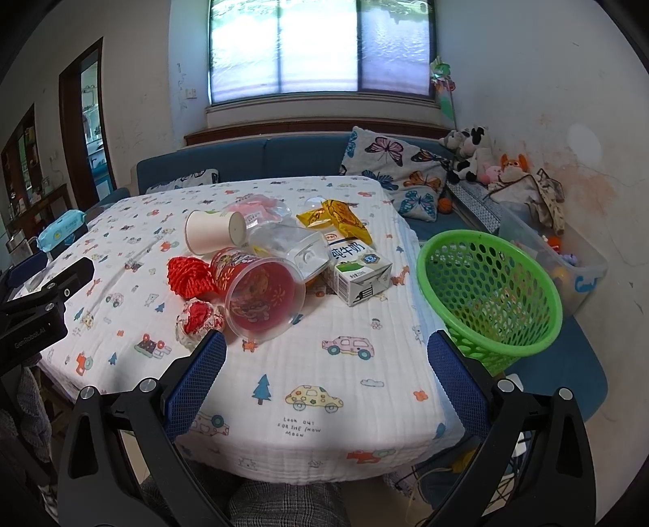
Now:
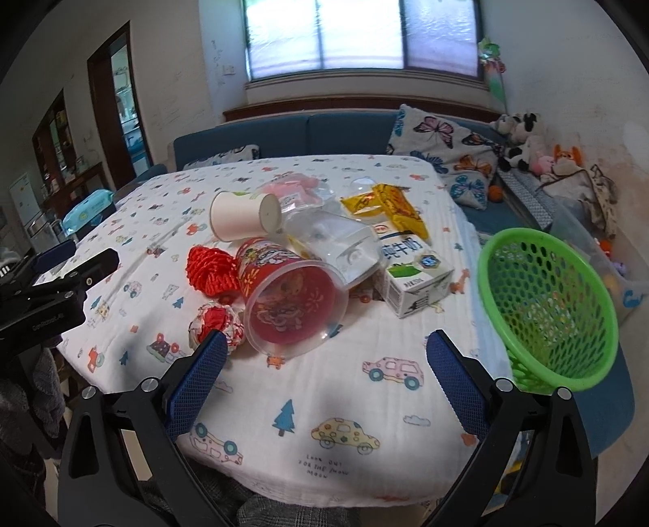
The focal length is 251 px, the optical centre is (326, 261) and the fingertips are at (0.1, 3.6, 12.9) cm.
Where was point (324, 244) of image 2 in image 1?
[284, 252]
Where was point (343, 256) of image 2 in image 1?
[299, 255]
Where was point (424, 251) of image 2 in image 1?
[366, 251]
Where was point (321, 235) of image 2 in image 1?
[281, 247]
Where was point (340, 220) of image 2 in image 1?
[296, 232]
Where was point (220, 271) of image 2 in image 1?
[198, 276]
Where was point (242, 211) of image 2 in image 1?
[214, 226]
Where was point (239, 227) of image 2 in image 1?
[211, 240]
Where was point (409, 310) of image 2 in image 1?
[357, 299]
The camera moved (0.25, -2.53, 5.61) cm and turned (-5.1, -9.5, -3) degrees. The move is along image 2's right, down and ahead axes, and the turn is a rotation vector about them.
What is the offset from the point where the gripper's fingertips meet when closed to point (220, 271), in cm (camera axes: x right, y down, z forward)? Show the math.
In image 1: (198, 276)
Lens distortion: too large to triangulate
Depth by eye ≈ 24.8 cm
Right of the camera ≈ -11.3 cm
Down from the camera ≈ 1.0 cm
From the fingertips = (right, down, depth) - fingertips = (-11.3, 1.0, 24.8) - (0.1, 3.6, 12.9) = (-11.4, -2.6, 11.9) cm
Between the fingers? no
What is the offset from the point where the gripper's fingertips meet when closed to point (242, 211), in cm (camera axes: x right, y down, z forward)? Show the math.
In image 1: (214, 226)
Lens distortion: too large to triangulate
Depth by eye ≈ 29.4 cm
Right of the camera ≈ -10.4 cm
Down from the camera ≈ -6.3 cm
From the fingertips = (right, down, depth) - fingertips = (-10.4, -6.3, 29.4) - (0.1, 3.6, 12.9) = (-10.5, -9.9, 16.5) cm
Between the fingers? no
